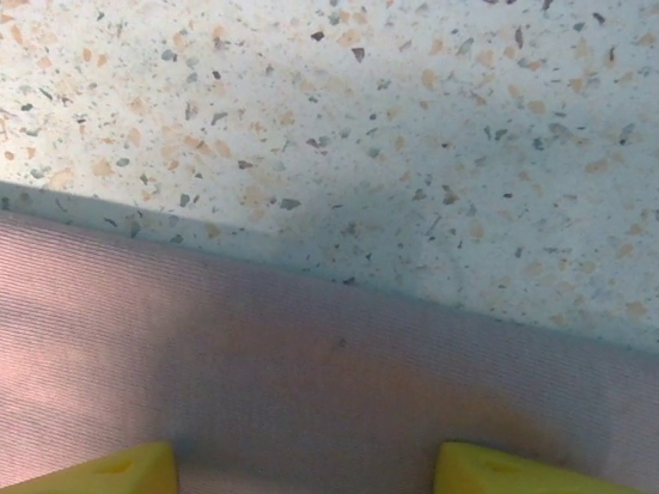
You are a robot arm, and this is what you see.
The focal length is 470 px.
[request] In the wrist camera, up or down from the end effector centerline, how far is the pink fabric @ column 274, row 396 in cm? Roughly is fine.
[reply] 1 up
